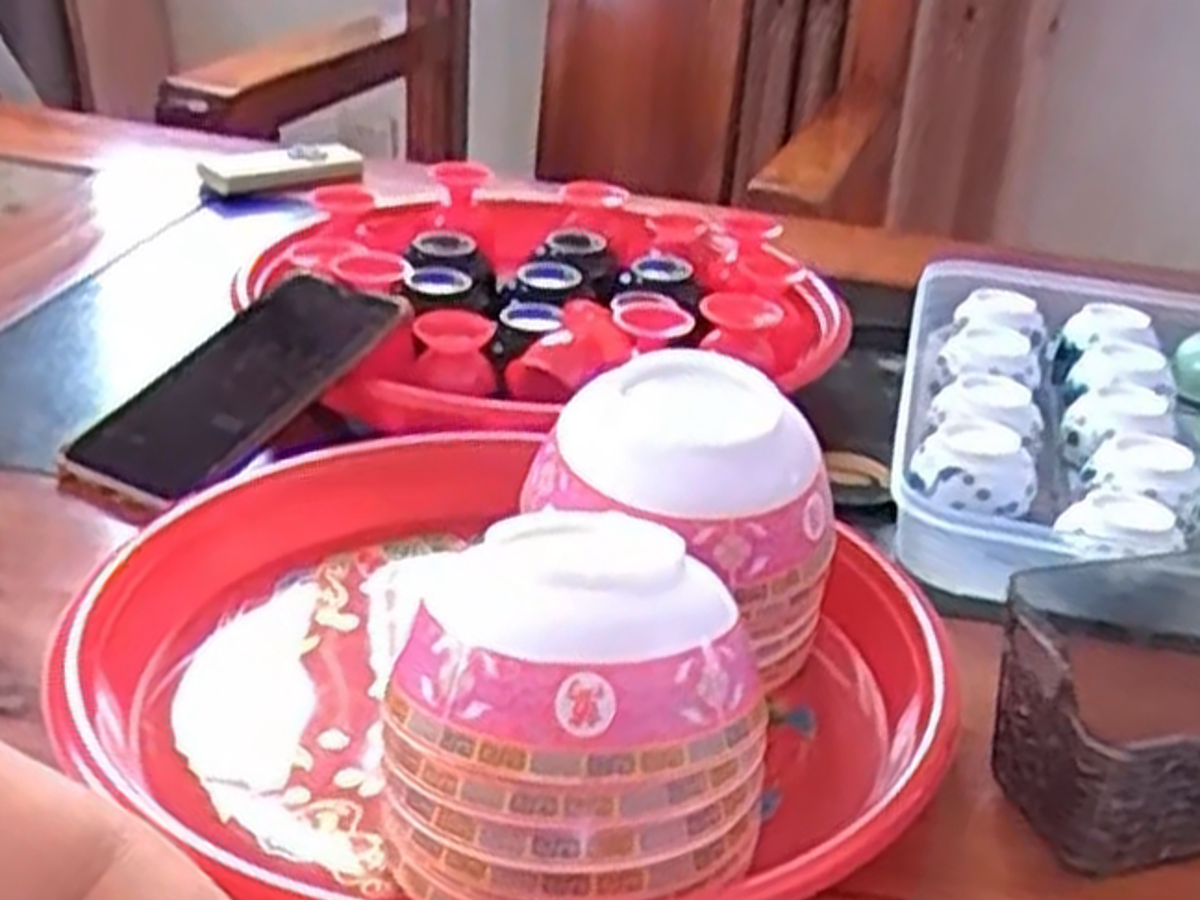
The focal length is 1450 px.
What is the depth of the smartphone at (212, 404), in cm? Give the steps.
Opposite edges: (110, 493), (372, 292)
True size across the view ≈ 14.4 cm
Apparent size = sqrt((372 - 110)^2 + (493 - 292)^2) = 330 px
Distance = focal length * true size / apparent size = 1450 * 14.4 / 330 = 63.3 cm
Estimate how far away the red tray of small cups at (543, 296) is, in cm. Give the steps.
Opposite edges: (233, 304), (849, 308)
True size across the view ≈ 32.5 cm
Apparent size = sqrt((849 - 233)^2 + (308 - 304)^2) = 616 px
Distance = focal length * true size / apparent size = 1450 * 32.5 / 616 = 76.5 cm
